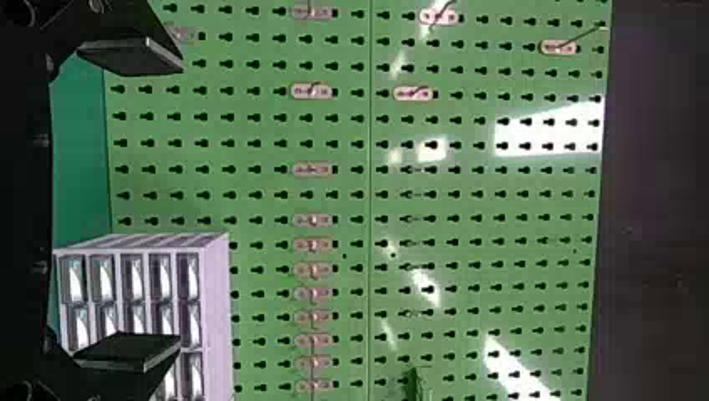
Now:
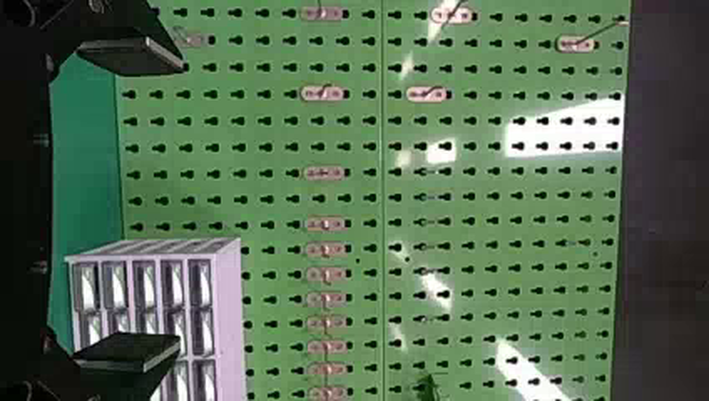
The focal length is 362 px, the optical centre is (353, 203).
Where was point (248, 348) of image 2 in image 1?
[235, 341]
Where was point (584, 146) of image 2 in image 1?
[565, 146]
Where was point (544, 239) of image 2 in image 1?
[526, 237]
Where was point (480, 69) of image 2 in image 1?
[466, 70]
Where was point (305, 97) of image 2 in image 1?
[294, 95]
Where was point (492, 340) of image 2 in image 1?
[474, 334]
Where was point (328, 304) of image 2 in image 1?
[315, 299]
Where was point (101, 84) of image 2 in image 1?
[90, 79]
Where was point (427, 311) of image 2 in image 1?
[412, 306]
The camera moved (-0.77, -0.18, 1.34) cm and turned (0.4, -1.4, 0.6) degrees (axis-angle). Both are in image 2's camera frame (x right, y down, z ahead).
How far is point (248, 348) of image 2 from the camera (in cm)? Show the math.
Match in image 1: (235, 341)
Lens distortion: small
With the camera's turn undone = (235, 341) rotated by (-0.4, 1.4, -0.6) degrees = (246, 344)
Parallax in y = 344 - 348 = -4 px, too small to triangulate
Depth ≈ 73.3 cm
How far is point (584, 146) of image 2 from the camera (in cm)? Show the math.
Match in image 1: (565, 146)
Lens distortion: small
With the camera's turn undone = (565, 146) rotated by (-0.4, 1.4, -0.6) degrees = (576, 145)
Parallax in x = 576 - 584 = -8 px, too small to triangulate
Depth ≈ 73.9 cm
